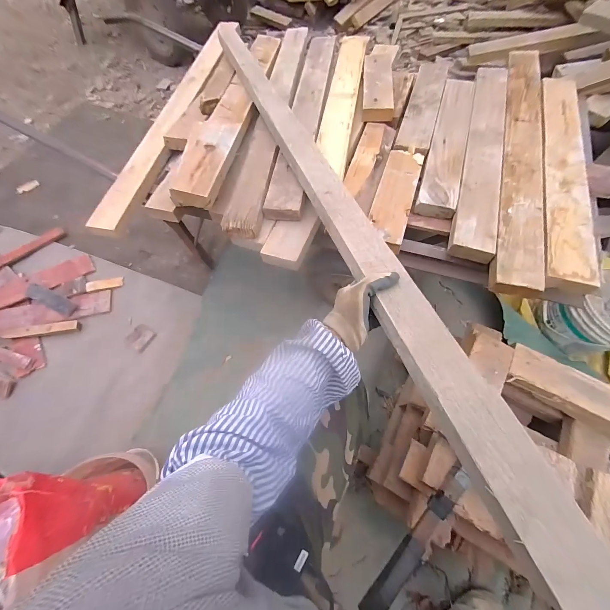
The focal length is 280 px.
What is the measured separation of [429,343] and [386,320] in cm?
7.2

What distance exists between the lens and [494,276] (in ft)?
1.863

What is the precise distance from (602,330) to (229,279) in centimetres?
120.5

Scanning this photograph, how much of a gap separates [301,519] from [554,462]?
516 millimetres

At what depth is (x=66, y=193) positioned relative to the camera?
4.118ft

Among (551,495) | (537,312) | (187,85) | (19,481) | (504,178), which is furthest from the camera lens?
(537,312)

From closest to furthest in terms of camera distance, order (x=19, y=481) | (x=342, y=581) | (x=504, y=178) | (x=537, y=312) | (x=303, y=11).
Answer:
1. (x=19, y=481)
2. (x=504, y=178)
3. (x=342, y=581)
4. (x=537, y=312)
5. (x=303, y=11)

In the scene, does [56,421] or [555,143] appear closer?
[555,143]

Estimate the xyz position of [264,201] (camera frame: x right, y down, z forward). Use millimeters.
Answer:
(-95, -239, 658)

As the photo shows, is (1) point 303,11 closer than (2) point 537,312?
No

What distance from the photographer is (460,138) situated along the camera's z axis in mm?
747

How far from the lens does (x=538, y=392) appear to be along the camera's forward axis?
64.8 cm

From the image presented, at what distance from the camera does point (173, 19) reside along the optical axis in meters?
1.568

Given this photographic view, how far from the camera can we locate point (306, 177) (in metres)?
0.590

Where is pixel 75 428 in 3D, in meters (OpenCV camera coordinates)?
(-0.789, 0.425, 0.979)

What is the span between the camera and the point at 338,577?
82.2 cm

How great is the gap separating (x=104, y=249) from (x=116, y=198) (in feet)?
1.844

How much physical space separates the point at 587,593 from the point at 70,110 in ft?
8.126

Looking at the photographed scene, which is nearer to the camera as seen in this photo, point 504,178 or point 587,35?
point 504,178

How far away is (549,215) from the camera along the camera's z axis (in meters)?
0.611

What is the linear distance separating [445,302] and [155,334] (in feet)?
3.858

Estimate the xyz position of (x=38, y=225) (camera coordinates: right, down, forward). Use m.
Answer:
(-1.214, -0.360, 1.297)

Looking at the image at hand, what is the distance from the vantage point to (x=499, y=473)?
0.343 metres
